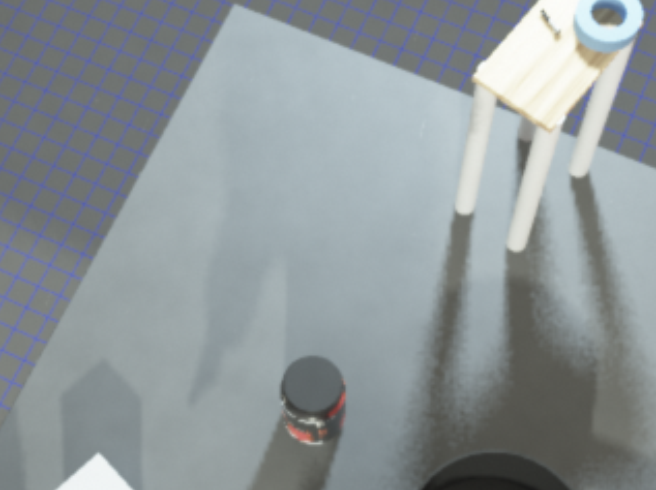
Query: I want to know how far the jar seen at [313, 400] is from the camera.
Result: It's 1.37 metres away.
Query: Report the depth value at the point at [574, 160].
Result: Looks like 1.55 metres.
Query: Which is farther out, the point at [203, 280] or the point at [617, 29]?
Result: Looks like the point at [203, 280].
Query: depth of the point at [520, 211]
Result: It's roughly 1.45 metres from the lens.
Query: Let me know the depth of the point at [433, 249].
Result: About 1.54 metres from the camera.
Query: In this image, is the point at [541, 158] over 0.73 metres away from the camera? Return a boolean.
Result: True
